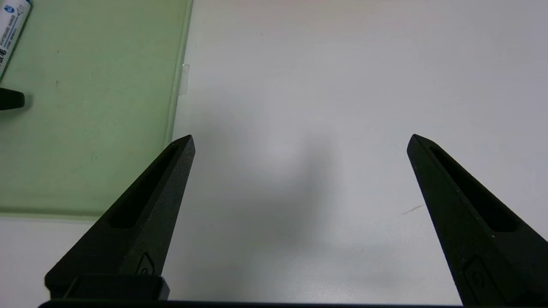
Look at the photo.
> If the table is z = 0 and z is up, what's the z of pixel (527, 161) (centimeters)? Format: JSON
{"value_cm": 0.0}
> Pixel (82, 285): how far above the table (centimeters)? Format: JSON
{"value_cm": 15.9}
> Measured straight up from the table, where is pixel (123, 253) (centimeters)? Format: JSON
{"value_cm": 15.3}
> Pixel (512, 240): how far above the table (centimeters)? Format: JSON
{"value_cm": 15.4}
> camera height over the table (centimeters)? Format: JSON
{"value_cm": 22.0}
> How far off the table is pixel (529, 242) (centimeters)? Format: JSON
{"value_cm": 15.4}
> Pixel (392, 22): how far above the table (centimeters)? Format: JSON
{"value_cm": 0.0}
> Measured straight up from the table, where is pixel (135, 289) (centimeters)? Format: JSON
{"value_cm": 16.0}
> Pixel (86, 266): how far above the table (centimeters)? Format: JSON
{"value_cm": 15.5}
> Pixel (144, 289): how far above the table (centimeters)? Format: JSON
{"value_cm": 16.0}
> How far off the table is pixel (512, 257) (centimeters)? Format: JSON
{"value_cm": 15.7}
